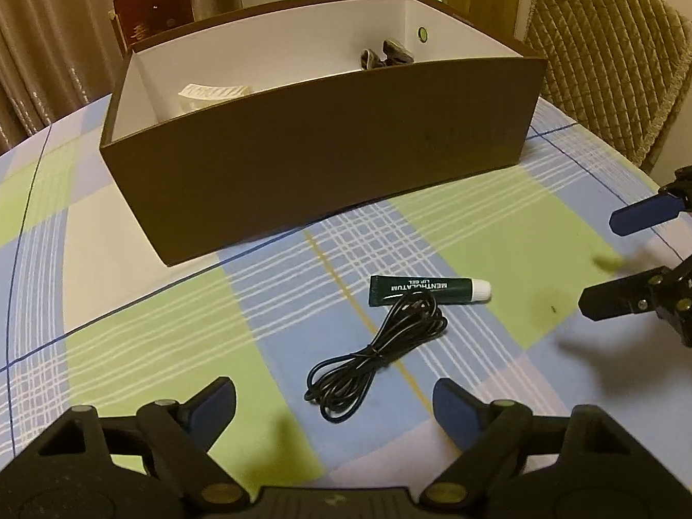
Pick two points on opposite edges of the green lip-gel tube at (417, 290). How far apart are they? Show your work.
True size: about 8.3 cm
Edges: (369, 290), (491, 290)
Size in pixels = 491 - 369 = 122 px
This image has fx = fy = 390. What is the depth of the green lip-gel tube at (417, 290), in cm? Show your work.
Depth = focal length * true size / size in pixels = 390 * 8.3 / 122 = 26.5 cm
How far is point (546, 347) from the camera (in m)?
0.229
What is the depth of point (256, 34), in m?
0.363
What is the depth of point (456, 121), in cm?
26.7
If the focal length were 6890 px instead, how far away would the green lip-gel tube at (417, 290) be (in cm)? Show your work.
Depth = focal length * true size / size in pixels = 6890 * 8.3 / 122 = 468.7 cm
